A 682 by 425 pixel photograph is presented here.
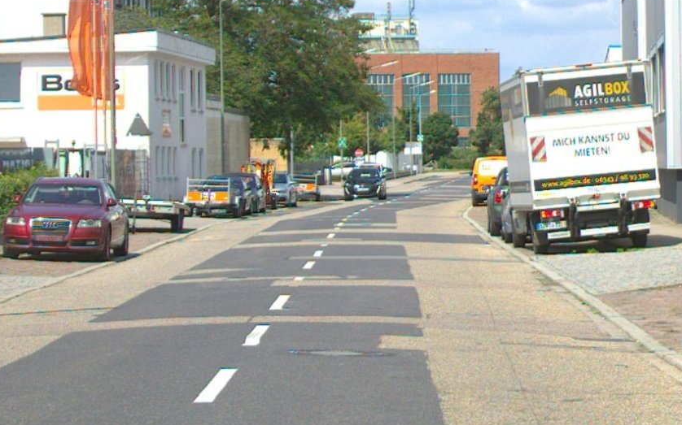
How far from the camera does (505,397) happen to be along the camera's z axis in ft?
60.6

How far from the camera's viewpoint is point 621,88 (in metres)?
48.5

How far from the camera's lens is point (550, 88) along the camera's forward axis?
48.5 meters

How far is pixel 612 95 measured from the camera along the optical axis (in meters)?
48.5

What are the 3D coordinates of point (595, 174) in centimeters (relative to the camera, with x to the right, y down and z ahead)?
(443, -66, 4855)

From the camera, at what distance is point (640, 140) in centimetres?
4847

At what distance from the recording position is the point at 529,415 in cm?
1706

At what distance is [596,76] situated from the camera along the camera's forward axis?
48.4 meters

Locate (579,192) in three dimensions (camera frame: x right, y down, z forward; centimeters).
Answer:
(415, -34, 4840)

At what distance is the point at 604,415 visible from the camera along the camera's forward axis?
17.3m

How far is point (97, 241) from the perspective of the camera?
48303 millimetres
